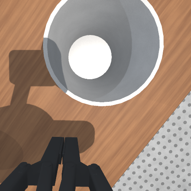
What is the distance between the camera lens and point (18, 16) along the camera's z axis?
0.213 metres

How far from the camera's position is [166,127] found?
999mm

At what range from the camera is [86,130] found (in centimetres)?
24.5

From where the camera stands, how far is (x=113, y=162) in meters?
0.256

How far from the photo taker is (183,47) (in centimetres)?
24.6

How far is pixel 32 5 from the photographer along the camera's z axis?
0.702 ft

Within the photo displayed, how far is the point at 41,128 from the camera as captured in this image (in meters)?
0.236

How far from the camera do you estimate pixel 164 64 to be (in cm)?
24.6

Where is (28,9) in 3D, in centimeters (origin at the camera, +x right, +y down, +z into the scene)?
(-8.4, -10.7, 21.4)

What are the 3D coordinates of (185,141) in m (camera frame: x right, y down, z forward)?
(0.477, 0.247, 1.024)

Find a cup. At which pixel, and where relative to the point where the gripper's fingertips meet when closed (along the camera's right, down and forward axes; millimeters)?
[103, 49], offset (38, -102, 65)
